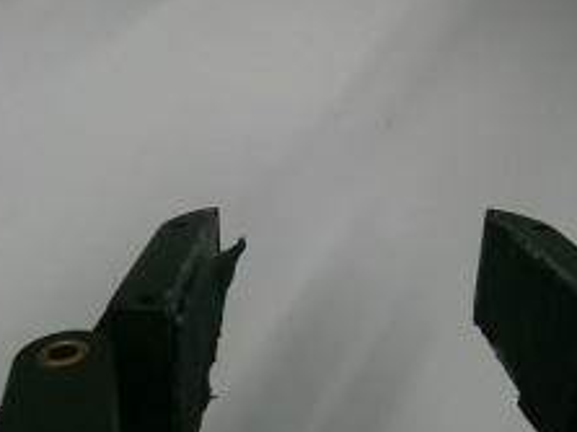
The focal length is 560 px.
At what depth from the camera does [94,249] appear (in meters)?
0.191

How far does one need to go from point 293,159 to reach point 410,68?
0.076m

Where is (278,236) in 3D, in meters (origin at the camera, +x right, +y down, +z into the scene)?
(-0.004, 0.007, 0.200)

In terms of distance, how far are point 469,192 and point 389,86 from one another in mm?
60

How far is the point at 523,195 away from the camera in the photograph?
21.9 cm

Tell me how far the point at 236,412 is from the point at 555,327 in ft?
0.367

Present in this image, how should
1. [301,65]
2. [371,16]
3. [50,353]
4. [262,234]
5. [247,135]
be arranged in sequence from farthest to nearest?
1. [371,16]
2. [301,65]
3. [247,135]
4. [262,234]
5. [50,353]

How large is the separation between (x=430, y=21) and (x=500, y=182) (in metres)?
0.095

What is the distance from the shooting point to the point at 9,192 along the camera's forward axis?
0.200 metres

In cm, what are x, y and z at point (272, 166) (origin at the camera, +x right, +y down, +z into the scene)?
(-0.6, -1.9, 21.6)

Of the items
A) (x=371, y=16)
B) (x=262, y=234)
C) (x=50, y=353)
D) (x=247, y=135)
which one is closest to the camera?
(x=50, y=353)

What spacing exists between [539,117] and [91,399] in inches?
9.14

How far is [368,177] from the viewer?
217 millimetres

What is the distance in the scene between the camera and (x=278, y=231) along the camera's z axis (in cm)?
20.1

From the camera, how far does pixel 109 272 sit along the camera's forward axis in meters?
0.187

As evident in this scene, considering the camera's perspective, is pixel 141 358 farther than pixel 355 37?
No

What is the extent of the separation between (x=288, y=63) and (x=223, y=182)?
0.070 m

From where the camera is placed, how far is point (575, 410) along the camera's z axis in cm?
7.3

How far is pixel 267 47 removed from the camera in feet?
0.821

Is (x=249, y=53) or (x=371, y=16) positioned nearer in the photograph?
(x=249, y=53)

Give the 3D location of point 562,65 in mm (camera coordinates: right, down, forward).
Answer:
(130, -71, 261)

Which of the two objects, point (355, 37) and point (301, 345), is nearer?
point (301, 345)

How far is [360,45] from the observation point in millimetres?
256
